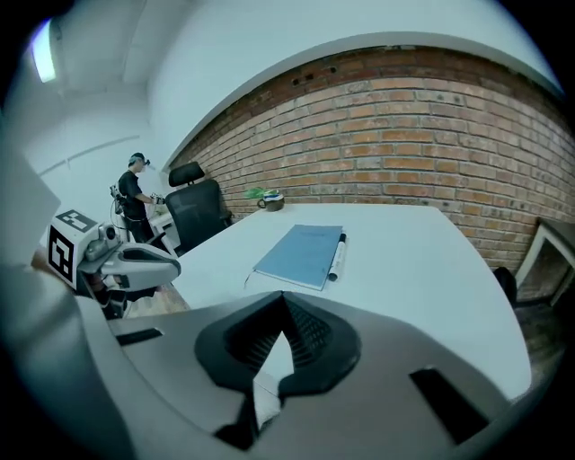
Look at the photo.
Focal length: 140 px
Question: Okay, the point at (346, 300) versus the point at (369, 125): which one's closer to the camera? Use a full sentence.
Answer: Comparing the point at (346, 300) and the point at (369, 125), the smaller distance from the camera belongs to the point at (346, 300).

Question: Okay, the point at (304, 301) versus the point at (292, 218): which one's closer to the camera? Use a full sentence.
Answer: Comparing the point at (304, 301) and the point at (292, 218), the smaller distance from the camera belongs to the point at (304, 301).

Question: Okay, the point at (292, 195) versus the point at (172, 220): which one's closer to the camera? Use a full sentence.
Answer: Comparing the point at (292, 195) and the point at (172, 220), the smaller distance from the camera belongs to the point at (292, 195).

